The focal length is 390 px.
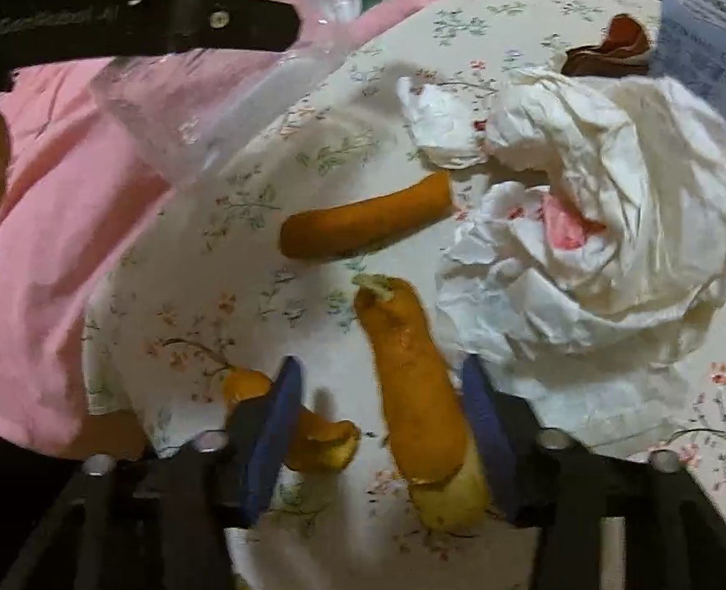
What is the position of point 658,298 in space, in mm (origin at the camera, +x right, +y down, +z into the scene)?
(69, 2, 73)

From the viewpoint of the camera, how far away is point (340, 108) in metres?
0.212

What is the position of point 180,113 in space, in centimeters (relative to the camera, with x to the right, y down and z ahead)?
(-6.3, -6.0, 11.3)

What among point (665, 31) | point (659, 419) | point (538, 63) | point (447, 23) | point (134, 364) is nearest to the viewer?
point (665, 31)

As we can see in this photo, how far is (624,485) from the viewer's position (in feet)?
0.195

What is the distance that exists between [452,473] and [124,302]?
0.186 m

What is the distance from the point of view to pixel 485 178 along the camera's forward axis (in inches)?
6.63

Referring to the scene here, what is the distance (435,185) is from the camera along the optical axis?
15.9 centimetres

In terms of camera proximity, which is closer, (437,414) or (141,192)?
(437,414)

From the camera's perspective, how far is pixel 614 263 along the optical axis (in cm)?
7.4

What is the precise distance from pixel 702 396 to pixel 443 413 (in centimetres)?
10.8

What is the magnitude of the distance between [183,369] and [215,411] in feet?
0.088

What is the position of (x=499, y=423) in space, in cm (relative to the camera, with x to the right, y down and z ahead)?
(3.0, 2.9, 8.1)

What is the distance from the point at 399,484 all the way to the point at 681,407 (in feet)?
0.357

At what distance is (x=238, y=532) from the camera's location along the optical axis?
0.127 meters

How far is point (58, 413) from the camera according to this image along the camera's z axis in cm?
21.1

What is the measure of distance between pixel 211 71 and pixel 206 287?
0.334 ft

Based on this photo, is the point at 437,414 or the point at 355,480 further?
the point at 355,480

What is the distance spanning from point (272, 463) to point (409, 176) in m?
0.141

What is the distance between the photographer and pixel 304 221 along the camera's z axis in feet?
0.523

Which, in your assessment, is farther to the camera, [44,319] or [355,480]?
[44,319]

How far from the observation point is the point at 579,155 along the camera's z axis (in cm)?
8.0

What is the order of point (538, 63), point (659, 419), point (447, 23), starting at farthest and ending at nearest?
point (447, 23)
point (538, 63)
point (659, 419)
